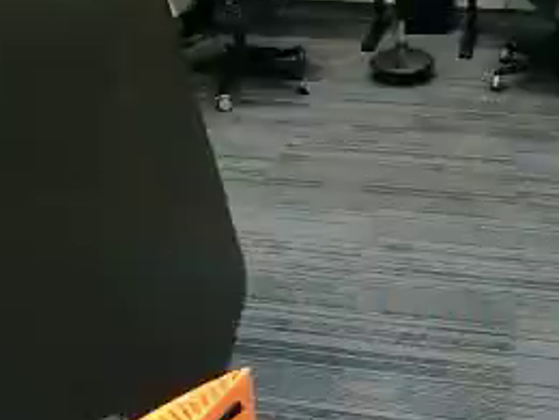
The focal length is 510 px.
Query: Which is further into the scene, the spot at pixel 235,263 or the spot at pixel 246,102?
[a] the spot at pixel 246,102
[b] the spot at pixel 235,263
Result: a
Query: What distance is the spot at pixel 461,356 from the camera at?
[a] 1.15 m
[b] 4.32 m
[c] 2.23 m
[d] 8.37 m
Result: a
Query: I want to know how far the spot at pixel 351,214 is from the camera.
[a] 1.70 m
[b] 1.05 m
[c] 0.65 m
Result: a
Query: Please report the distance between the lens and the spot at pixel 112,341.
[a] 0.77 m
[b] 0.12 m
[c] 0.41 m
[d] 0.22 m
Result: a
Query: Depth reading at the spot at pixel 469,358?
[a] 1.66 m
[b] 1.14 m
[c] 0.78 m
[d] 2.43 m
Result: b
Query: i need the depth for the spot at pixel 467,46
[a] 5.03 m
[b] 2.70 m
Result: b
Query: How far is the spot at pixel 469,358 located from the spot at pixel 246,102?
[a] 3.21 m
[b] 1.69 m
[c] 0.89 m
Result: b
